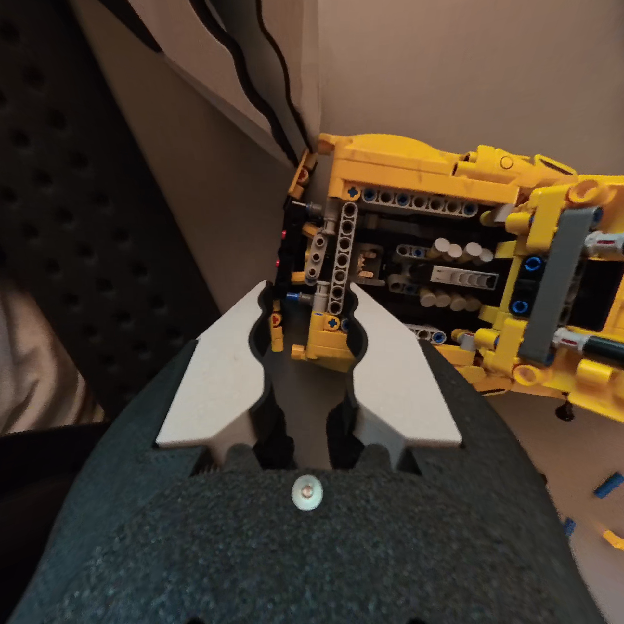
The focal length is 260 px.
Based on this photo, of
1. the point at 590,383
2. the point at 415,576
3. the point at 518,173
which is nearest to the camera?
the point at 415,576

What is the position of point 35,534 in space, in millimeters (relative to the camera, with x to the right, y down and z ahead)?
(-132, 106, 125)

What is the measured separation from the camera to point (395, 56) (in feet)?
0.490

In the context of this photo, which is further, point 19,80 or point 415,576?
point 19,80

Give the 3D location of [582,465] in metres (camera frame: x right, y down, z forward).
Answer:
(0.206, 0.117, 0.199)

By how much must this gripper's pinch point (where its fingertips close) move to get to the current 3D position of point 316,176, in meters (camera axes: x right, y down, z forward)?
(0.004, -0.069, 0.010)

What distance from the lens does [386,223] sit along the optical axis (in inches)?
5.48

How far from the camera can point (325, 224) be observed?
0.428 feet

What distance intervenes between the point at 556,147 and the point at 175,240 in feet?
0.782

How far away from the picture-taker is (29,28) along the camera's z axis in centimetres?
13.4

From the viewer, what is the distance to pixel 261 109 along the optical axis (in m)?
0.113

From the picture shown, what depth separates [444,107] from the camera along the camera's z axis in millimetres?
154

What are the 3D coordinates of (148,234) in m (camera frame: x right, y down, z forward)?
(-0.097, -0.046, 0.156)

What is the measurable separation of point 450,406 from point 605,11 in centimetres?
23.8

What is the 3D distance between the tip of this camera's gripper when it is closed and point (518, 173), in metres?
0.109

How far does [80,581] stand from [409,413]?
0.224ft

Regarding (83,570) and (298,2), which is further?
(298,2)

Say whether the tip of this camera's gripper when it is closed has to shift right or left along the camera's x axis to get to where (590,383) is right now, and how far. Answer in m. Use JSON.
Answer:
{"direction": "right", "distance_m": 0.088}

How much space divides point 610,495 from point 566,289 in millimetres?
241

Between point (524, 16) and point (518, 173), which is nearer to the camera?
point (518, 173)

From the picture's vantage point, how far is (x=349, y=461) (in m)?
0.197

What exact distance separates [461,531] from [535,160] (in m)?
0.150

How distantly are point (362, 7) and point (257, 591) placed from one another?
23.8 cm

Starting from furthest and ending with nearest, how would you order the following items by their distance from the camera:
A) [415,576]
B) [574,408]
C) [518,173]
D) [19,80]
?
1. [574,408]
2. [19,80]
3. [518,173]
4. [415,576]

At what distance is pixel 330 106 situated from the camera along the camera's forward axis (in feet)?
0.508

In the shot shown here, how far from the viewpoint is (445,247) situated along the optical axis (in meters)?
0.127

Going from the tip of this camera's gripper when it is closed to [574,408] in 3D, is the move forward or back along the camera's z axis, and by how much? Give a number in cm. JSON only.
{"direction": "forward", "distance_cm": 3.8}
